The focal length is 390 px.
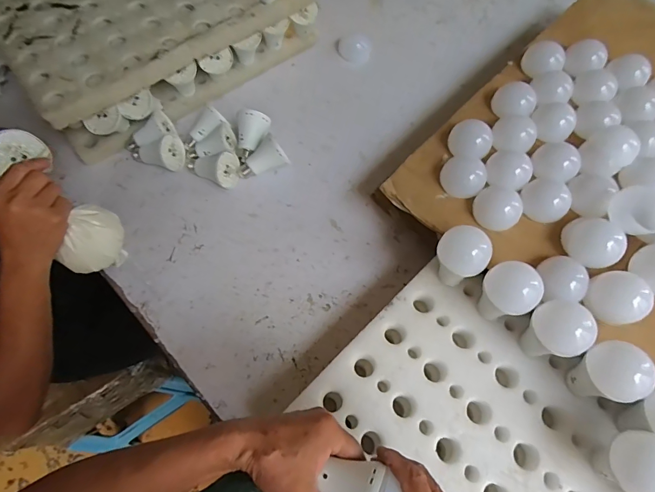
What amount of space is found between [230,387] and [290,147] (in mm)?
445

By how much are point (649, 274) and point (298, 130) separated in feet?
1.98

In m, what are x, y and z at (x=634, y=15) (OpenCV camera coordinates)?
(0.593, -0.445, 0.769)

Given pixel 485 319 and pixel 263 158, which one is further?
pixel 263 158

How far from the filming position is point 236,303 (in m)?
0.64

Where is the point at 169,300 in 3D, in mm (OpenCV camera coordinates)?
(-264, 90, 641)

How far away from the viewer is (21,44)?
733 mm

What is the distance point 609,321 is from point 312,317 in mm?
402

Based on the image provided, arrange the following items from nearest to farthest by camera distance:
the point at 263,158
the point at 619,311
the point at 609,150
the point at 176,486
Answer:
the point at 176,486, the point at 619,311, the point at 609,150, the point at 263,158

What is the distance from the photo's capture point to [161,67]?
704 millimetres

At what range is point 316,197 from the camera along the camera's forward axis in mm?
712

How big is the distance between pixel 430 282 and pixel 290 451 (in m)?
0.33

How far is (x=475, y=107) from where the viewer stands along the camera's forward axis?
0.65 meters

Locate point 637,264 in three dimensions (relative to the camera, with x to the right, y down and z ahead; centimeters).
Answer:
(40.3, 2.5, 51.2)

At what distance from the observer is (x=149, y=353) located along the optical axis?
809 mm

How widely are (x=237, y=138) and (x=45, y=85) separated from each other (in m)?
0.34

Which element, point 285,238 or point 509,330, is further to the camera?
point 285,238

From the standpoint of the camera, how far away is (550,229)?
1.847 feet

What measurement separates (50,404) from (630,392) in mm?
985

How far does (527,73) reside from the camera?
0.68 metres

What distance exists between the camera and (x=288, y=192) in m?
0.72

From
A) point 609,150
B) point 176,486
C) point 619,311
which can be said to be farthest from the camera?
point 609,150
